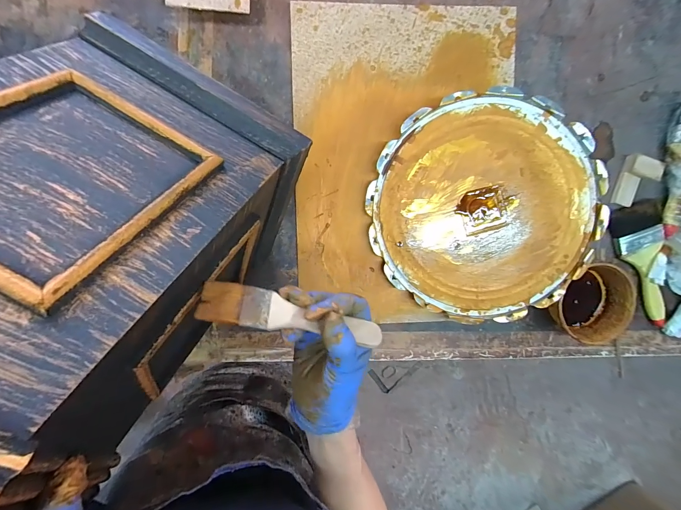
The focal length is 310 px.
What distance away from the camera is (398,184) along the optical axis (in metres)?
0.42

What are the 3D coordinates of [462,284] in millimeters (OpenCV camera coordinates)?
(172, 41, 430)

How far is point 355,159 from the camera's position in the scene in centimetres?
42.9

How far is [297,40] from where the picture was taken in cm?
40.8

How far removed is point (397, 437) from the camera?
46.95 inches

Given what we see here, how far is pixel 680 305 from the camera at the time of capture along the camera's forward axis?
1.523 ft

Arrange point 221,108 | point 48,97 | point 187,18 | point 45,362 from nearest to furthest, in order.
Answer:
point 45,362, point 48,97, point 221,108, point 187,18

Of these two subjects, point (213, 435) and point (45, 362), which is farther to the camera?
point (213, 435)

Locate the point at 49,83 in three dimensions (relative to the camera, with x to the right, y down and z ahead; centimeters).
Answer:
(-19.6, -11.6, 20.5)

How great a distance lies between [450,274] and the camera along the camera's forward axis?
0.43 metres

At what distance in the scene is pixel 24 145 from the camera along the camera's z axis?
0.18 meters

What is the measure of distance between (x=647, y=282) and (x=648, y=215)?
10.0 cm

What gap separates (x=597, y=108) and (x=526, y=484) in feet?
4.36

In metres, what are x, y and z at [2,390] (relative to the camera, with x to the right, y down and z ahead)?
(-0.140, 0.056, 0.128)

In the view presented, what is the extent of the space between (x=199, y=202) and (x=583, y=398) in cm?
140.9

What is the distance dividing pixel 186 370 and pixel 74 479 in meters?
0.33

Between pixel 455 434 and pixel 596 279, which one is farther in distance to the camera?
pixel 455 434

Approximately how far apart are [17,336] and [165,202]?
95mm

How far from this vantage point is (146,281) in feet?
0.56

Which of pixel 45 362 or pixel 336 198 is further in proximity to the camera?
pixel 336 198

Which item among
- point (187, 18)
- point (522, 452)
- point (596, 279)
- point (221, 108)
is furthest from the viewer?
point (522, 452)

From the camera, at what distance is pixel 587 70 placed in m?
0.44

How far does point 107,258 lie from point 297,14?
0.41m
